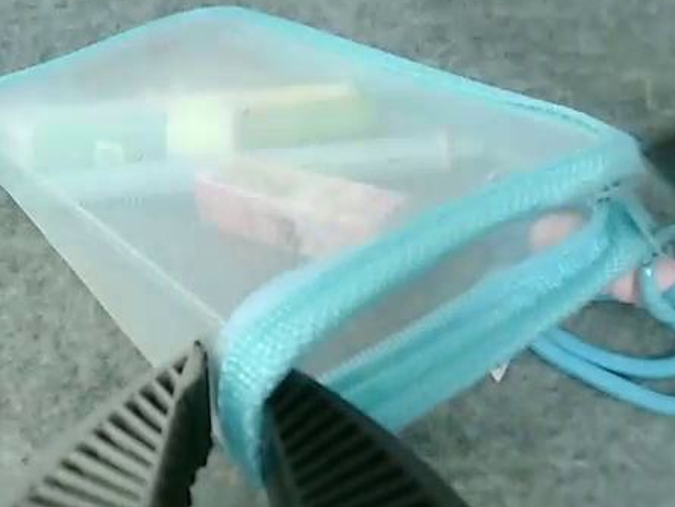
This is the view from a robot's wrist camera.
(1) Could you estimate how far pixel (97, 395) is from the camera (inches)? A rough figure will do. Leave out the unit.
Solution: 7
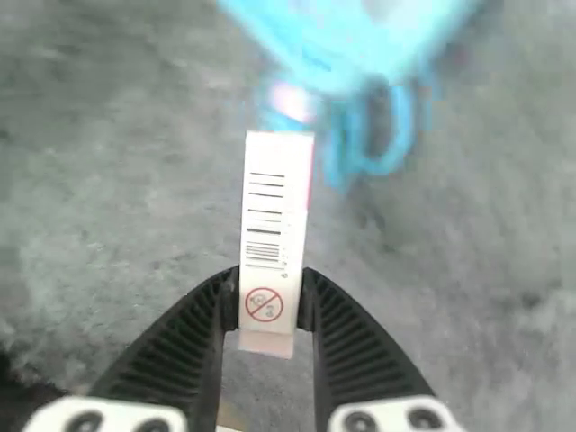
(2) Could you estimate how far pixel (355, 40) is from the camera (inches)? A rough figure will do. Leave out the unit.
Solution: 7
